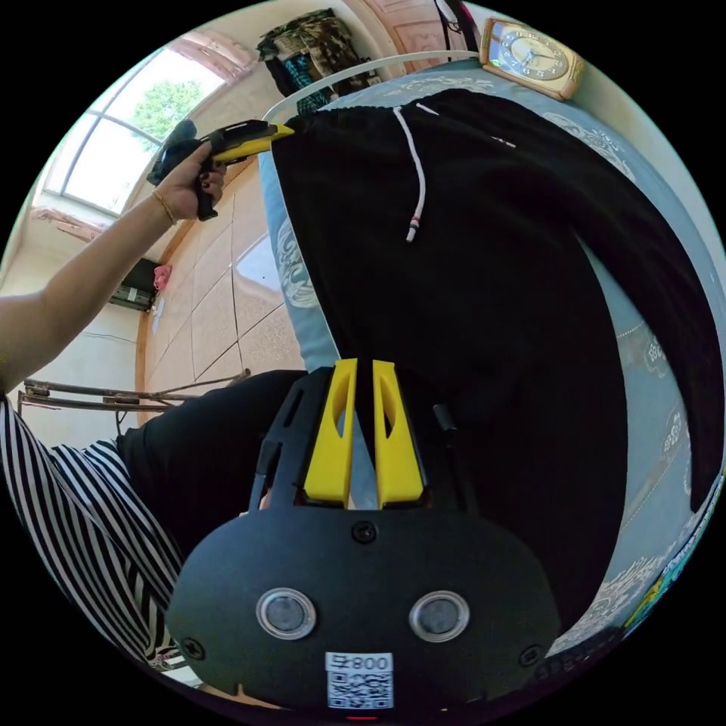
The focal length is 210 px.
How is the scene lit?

Bright daylight from a window

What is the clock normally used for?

It is used for telling the time.

distance camera the spot at pixel 441,278
Give it in millimeters.

Roughly 122 millimetres

Depth of the spot at pixel 386,332 from the viewer, in millimeters?

Roughly 132 millimetres

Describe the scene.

A fisheye view shows a black garment with long legs spread out on a light blue patterned bed cover. A person in striped clothing holds a black and yellow gripper near the garment's waist, while another gripper with yellow jaws is in the foreground. A window, a tiled floor and a clock are also visible in the room.

what depth is the white drawstring at 421,181 at
Give it in millimeters.

Roughly 125 millimetres

